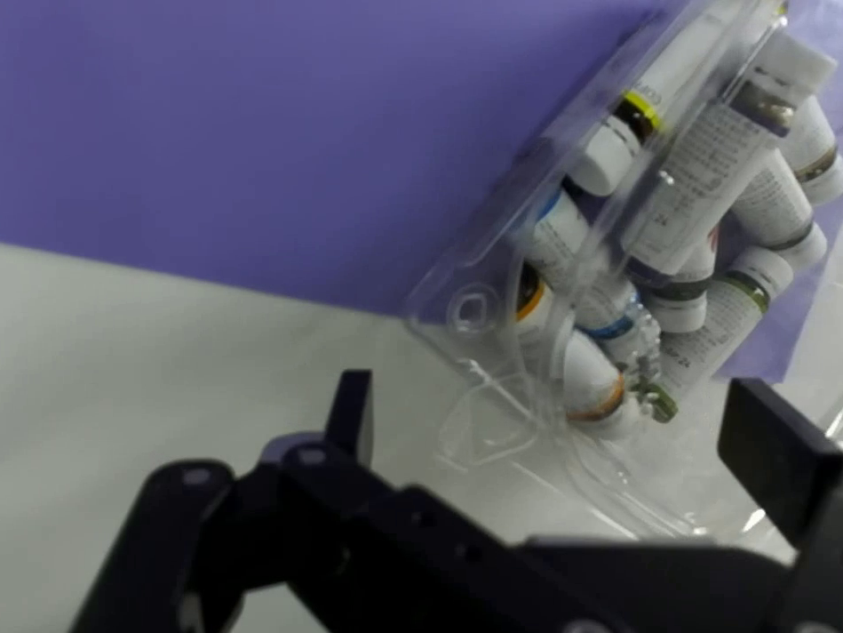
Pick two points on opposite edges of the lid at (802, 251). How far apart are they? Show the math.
True size ≈ 1.8 cm
Endpoints: (788, 263), (824, 235)
Size in the image = √((824 - 788)² + (263 - 235)²) = 46 px
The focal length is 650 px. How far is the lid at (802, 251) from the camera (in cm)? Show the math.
Distance = focal length × true size / size in the image = 650 × 1.8 / 46 = 25.4 cm
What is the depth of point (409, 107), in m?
0.208
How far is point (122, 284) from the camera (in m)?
0.191
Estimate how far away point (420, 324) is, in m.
0.227
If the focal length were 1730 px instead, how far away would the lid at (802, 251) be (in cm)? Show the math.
Distance = focal length × true size / size in the image = 1730 × 1.8 / 46 = 67.7 cm
